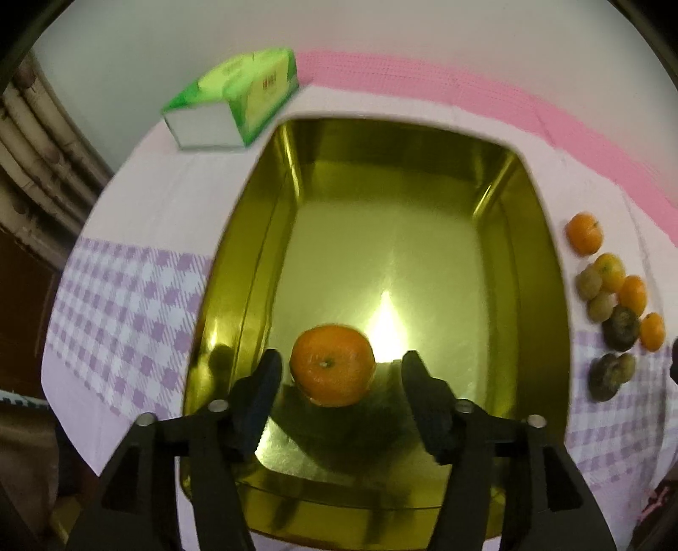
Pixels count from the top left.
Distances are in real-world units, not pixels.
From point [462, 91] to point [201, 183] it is 33.8 centimeters.
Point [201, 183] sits 19.3 centimeters from the camera.
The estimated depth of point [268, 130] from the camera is 21.6 centimeters.
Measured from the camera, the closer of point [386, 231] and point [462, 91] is point [386, 231].
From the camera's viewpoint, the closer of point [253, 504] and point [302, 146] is point [253, 504].
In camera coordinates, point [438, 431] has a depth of 7.0 centimeters.
